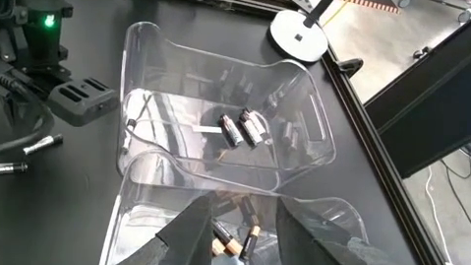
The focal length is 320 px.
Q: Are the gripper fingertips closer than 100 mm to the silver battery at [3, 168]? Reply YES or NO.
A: NO
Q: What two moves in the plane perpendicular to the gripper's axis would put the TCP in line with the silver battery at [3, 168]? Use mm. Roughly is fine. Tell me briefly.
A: Shift 236 mm to the left and 75 mm down.
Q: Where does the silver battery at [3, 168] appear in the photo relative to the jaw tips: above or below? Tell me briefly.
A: In the photo, the silver battery at [3, 168] is above the jaw tips.
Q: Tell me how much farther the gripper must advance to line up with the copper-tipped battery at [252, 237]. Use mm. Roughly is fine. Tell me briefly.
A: Estimated 220 mm.
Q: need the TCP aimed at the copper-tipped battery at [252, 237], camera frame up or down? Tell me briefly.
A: Down, in the camera frame.
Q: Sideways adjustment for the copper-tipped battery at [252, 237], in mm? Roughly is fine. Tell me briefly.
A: 35 mm to the right, approximately.
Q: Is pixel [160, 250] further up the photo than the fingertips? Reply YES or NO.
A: NO.
